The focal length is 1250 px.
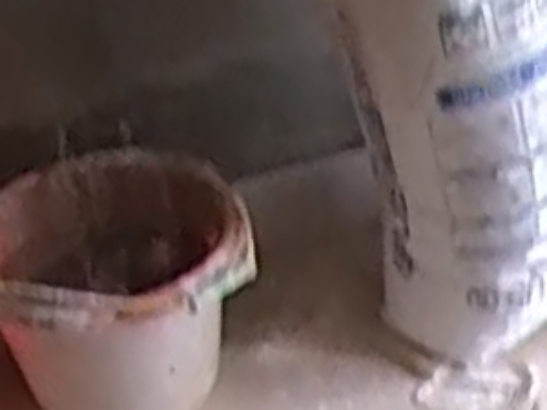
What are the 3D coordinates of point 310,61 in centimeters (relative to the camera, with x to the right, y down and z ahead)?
(4.1, -15.8, 136.6)

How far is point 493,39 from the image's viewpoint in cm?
111.1

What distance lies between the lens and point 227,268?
118.2 cm

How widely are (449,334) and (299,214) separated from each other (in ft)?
0.704

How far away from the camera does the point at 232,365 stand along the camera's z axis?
4.431 feet

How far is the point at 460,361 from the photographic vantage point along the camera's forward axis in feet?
4.302

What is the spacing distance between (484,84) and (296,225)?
35.1 cm

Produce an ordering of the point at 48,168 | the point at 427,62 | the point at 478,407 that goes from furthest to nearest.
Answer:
the point at 48,168, the point at 478,407, the point at 427,62

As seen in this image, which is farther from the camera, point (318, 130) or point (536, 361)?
point (318, 130)

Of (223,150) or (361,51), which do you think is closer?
(361,51)

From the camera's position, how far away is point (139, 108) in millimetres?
1500

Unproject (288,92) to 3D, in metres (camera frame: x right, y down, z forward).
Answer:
(0.017, -0.125, 1.384)

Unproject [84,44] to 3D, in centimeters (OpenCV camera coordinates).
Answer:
(-21.6, -18.4, 143.0)

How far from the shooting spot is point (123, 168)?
1.352 metres

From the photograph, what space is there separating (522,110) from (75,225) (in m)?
0.511

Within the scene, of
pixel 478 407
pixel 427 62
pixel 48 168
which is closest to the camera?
pixel 427 62

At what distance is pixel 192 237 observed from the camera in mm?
1389

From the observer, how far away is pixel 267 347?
1376 millimetres

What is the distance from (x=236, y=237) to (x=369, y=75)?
0.209m

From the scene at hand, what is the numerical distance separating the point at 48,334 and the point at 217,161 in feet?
1.092

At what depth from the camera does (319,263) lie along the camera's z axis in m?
1.417

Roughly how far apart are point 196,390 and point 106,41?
0.420 meters

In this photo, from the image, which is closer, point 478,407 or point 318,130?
point 478,407
